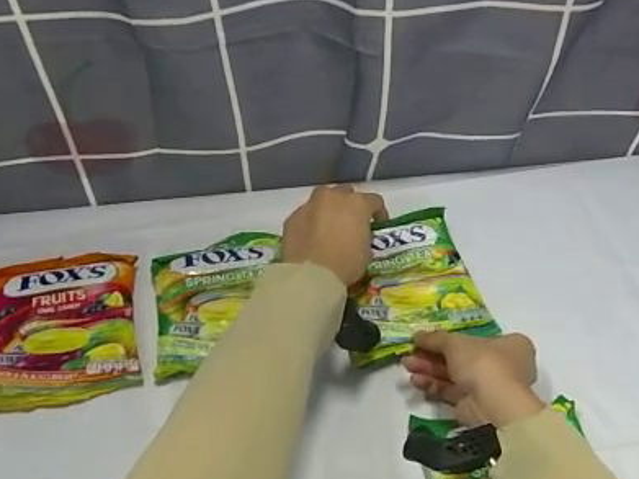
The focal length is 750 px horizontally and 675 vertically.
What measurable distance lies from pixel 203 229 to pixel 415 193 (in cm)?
22.7

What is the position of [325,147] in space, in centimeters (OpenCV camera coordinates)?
(0.7, -10.5, 77.5)

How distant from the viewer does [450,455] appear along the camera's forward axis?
1.566 ft

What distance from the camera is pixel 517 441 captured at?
47.7cm

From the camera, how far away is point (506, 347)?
551mm

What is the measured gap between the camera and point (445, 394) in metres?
0.624

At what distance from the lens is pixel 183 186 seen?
0.802 meters

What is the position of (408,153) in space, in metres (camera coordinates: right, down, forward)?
(0.093, -0.099, 0.775)

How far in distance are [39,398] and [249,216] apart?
281 mm

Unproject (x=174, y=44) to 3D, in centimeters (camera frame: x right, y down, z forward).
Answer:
(-12.0, -18.2, 64.4)

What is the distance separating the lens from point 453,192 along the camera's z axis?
0.808 m

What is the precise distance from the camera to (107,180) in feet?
2.571

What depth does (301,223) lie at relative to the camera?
641 mm

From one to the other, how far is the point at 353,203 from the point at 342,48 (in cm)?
15.5

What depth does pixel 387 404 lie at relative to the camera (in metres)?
0.625
